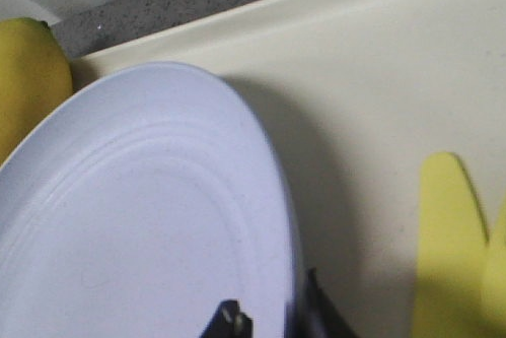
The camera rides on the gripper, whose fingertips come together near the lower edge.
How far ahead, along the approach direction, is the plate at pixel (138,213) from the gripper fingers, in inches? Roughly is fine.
4 inches from the fingertips.
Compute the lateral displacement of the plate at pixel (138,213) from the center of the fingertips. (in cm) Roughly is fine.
Just about 6 centimeters left.
